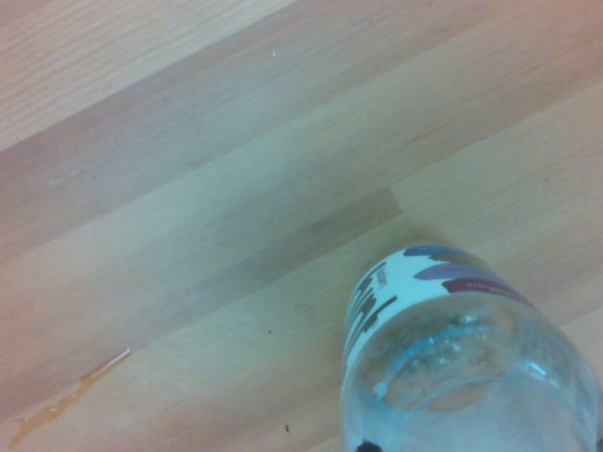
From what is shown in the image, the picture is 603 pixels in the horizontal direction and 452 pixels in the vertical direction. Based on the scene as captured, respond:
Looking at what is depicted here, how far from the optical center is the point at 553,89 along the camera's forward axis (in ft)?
0.94

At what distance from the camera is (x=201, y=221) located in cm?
29.3

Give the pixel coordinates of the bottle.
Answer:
(473,392)

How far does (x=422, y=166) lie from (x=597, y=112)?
0.08 metres

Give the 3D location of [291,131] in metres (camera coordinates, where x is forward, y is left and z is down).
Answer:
(0.289, 0.004, -0.040)

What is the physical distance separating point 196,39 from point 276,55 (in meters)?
0.03

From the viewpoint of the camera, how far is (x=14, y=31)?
0.28 m

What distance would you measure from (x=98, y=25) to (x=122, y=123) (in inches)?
1.61

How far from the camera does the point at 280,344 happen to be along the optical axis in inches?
11.73

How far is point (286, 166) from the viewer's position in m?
0.29

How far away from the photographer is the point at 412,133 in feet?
0.95

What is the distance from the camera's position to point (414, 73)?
0.939 ft

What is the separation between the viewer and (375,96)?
287 mm

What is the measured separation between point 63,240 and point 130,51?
3.30 inches

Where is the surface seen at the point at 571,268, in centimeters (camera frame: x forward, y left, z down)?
(29.4, -11.5, 1.8)
